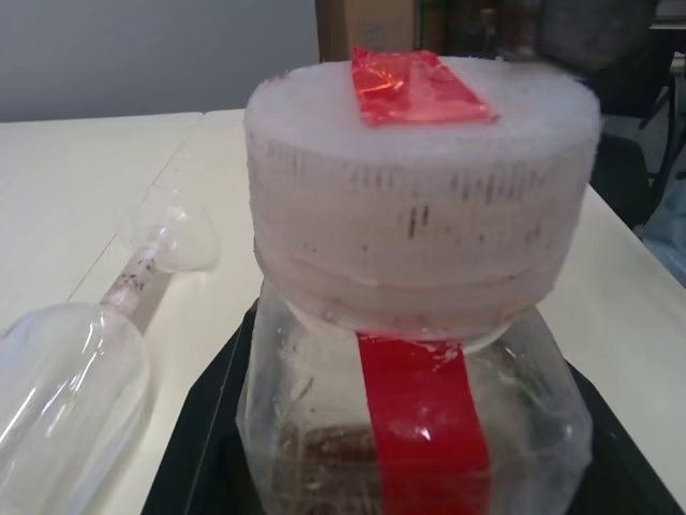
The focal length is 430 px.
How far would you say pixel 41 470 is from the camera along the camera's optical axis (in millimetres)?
200

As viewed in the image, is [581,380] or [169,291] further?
[169,291]

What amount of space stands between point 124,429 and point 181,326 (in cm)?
7.3

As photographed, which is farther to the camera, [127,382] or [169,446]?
[127,382]

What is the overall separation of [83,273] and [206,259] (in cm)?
10.0

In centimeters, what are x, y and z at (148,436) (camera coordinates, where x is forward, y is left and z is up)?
(21.2, 9.9, -9.0)

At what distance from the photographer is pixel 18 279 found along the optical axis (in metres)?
0.333

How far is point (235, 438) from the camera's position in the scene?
62 mm

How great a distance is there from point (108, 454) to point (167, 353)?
0.064m

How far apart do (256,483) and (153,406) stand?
19.3 centimetres

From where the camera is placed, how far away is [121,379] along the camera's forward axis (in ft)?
0.765

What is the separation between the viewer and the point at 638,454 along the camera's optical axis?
63 mm

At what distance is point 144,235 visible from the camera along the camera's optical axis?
350mm

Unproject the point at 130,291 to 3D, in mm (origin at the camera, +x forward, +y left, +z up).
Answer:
(278, 141, -22)

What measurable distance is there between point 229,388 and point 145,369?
0.194 metres

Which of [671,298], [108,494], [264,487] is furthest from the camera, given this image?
[671,298]

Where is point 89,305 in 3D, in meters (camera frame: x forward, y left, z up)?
(0.254, 0.154, -0.029)

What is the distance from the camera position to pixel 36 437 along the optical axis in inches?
8.41

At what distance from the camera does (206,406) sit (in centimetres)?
6.5

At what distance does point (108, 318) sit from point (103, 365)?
0.028 m

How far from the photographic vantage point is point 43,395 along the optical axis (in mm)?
230

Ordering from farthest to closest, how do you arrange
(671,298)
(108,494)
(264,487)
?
(671,298) → (108,494) → (264,487)
